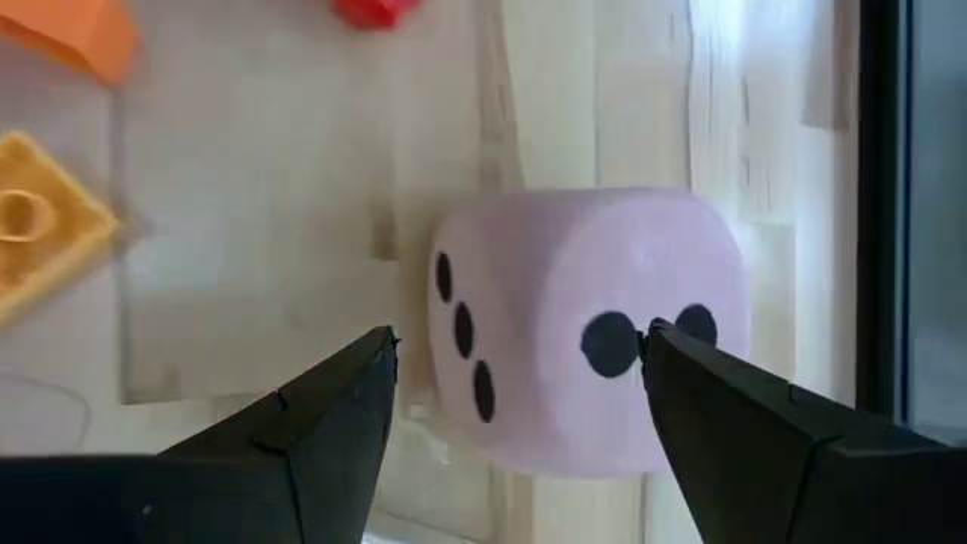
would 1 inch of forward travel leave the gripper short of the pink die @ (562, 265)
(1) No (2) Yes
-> 1
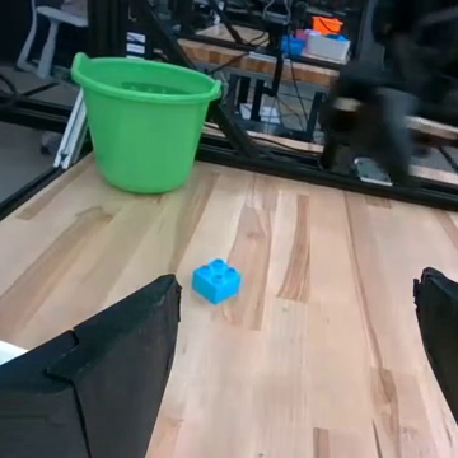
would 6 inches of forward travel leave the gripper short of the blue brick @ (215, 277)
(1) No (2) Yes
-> 2
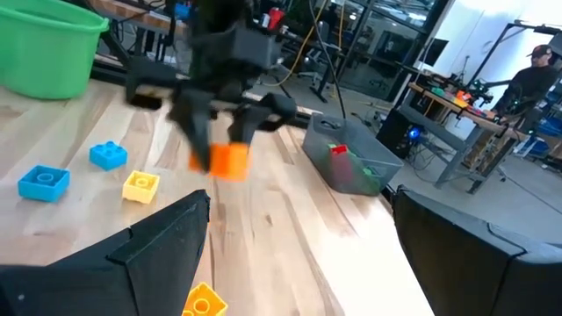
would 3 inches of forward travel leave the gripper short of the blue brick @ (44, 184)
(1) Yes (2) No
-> 1
